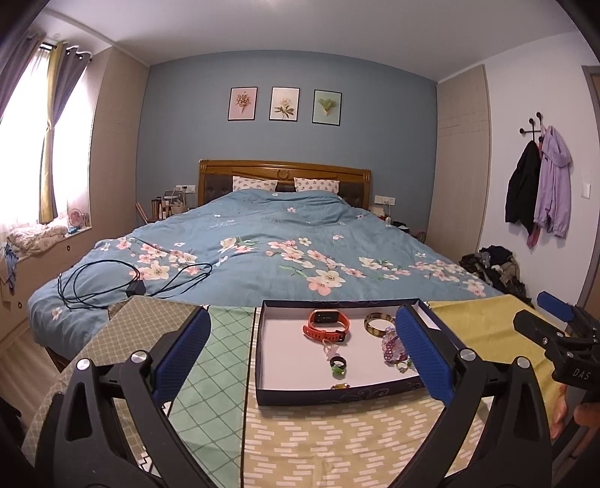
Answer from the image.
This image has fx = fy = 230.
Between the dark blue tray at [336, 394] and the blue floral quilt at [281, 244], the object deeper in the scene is the blue floral quilt.
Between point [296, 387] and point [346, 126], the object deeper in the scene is point [346, 126].
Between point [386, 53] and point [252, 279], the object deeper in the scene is point [386, 53].
